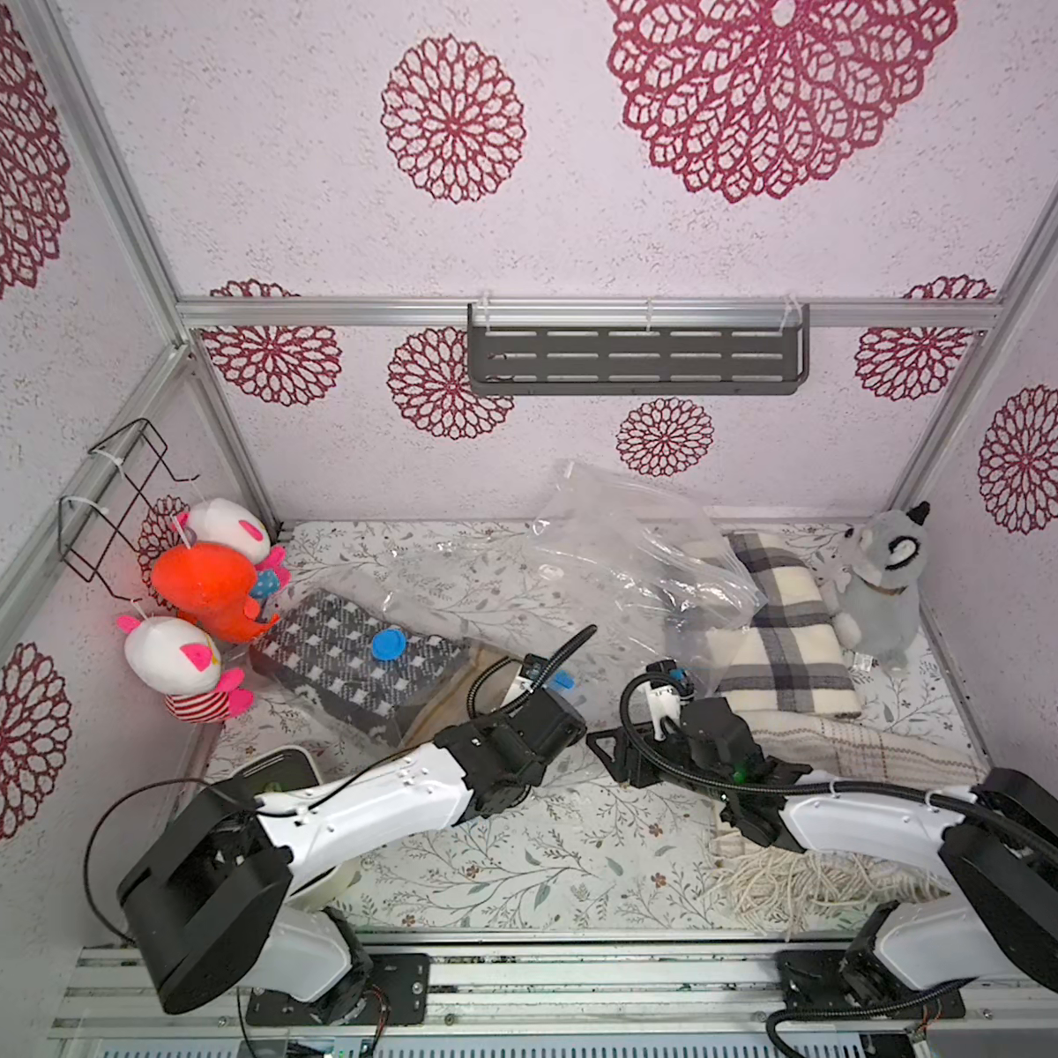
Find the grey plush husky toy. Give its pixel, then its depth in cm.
(865, 607), 98.7 cm
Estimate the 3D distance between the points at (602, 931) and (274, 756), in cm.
47.7
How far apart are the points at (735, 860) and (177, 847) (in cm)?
63.6
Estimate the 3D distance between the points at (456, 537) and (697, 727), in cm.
68.0
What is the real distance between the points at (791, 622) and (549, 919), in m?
0.578
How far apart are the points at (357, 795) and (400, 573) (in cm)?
69.1
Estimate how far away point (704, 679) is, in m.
0.947
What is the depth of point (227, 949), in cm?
42.4
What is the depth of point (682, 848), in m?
0.861
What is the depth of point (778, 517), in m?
1.283
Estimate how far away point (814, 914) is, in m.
0.811
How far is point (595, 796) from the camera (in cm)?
90.4
